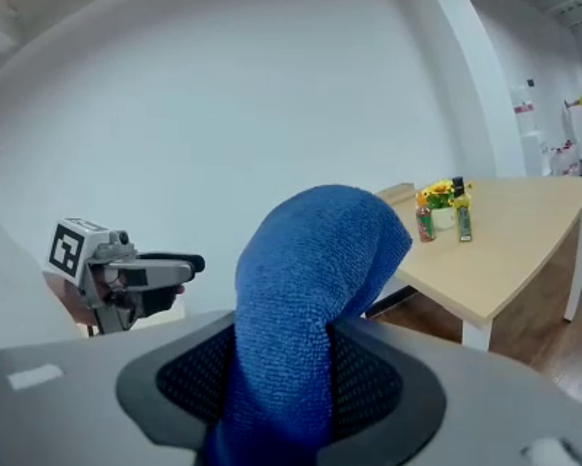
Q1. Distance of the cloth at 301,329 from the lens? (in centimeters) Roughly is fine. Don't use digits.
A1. eight centimetres

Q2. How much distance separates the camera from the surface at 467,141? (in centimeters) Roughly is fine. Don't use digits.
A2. one hundred thirty-four centimetres

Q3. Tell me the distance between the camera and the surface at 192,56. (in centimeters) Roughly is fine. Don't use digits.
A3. ninety-three centimetres

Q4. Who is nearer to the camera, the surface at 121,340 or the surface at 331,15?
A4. the surface at 121,340

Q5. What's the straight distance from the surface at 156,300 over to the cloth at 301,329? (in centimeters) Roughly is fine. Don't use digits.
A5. twenty-five centimetres

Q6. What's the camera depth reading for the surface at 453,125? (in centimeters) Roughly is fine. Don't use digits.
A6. one hundred thirty-six centimetres

